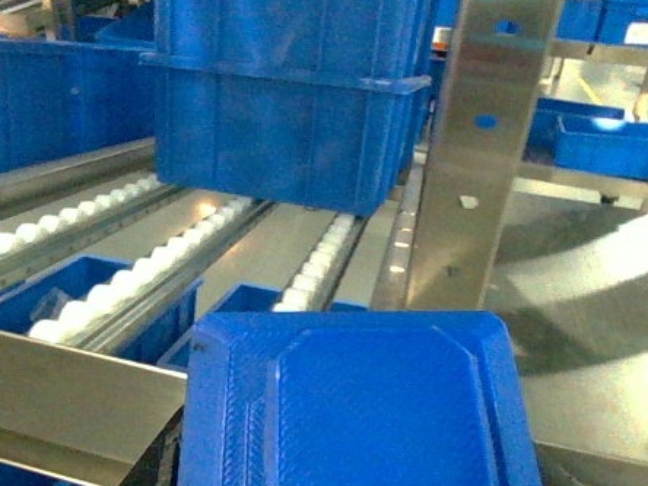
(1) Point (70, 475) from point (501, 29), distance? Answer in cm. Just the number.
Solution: 36.5
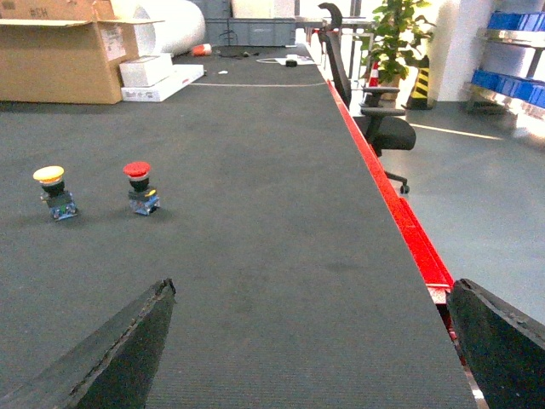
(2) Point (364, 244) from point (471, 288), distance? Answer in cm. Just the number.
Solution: 41.0
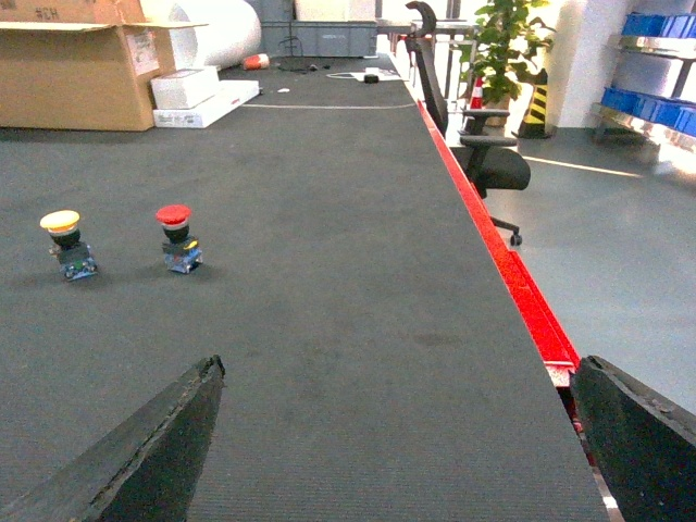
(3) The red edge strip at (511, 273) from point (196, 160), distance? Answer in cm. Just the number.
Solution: 72.4
